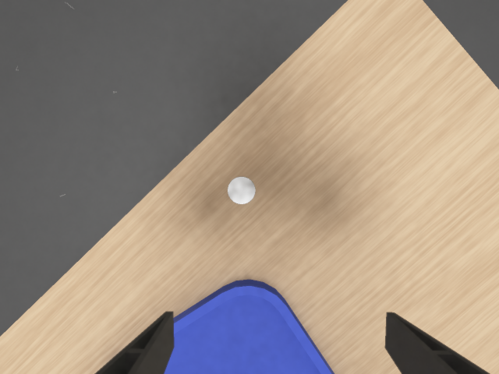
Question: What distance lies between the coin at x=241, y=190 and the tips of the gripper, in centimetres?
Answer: about 11.8 centimetres

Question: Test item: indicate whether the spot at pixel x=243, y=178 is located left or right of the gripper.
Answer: left

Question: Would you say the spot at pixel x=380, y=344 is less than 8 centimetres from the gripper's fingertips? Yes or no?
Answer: no

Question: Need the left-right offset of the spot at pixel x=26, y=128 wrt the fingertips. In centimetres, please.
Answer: 17.4 centimetres left

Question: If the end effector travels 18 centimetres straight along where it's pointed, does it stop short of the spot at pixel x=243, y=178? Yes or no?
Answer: no

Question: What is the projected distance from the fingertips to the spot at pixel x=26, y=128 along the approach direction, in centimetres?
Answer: about 10.9 centimetres

